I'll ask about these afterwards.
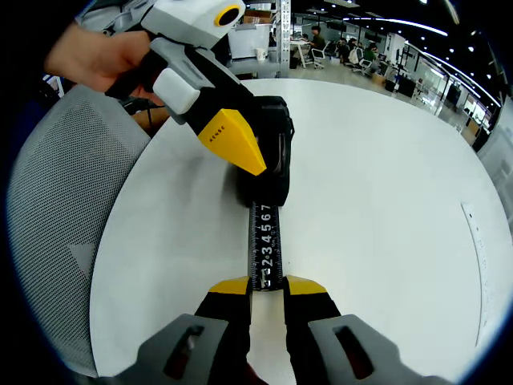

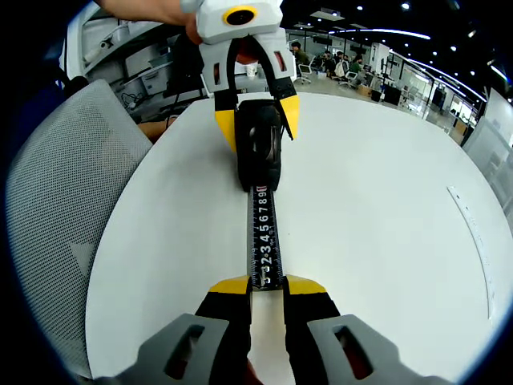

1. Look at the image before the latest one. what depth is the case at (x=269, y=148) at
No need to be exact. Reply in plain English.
The distance between the lens and the case at (x=269, y=148) is 0.12 metres.
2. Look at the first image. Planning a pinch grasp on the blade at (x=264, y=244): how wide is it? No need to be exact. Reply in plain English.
Side to side, the width of the blade at (x=264, y=244) is about 0.02 metres.
